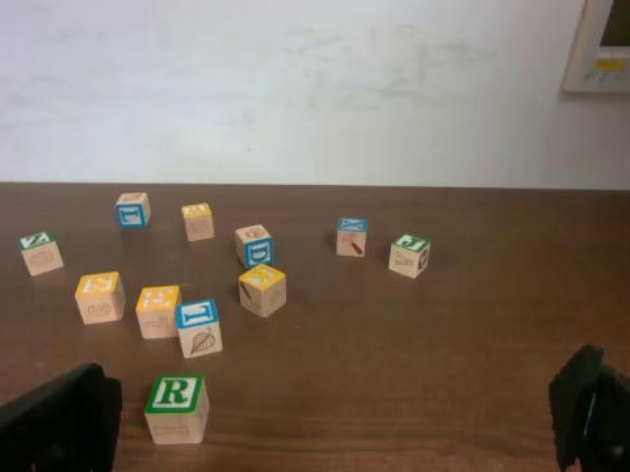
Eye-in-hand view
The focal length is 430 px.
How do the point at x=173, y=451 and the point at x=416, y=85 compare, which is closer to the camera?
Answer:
the point at x=173, y=451
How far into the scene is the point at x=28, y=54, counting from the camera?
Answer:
approx. 53.9 cm
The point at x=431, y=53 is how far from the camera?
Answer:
approx. 53.8 cm
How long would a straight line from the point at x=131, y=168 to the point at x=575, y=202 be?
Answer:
approx. 63.3 cm
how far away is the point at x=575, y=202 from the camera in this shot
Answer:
approx. 59.0 cm
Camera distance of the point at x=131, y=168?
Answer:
approx. 61.8 cm
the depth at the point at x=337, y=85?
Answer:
approx. 55.9 cm
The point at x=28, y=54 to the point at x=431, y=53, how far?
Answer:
approx. 51.4 cm
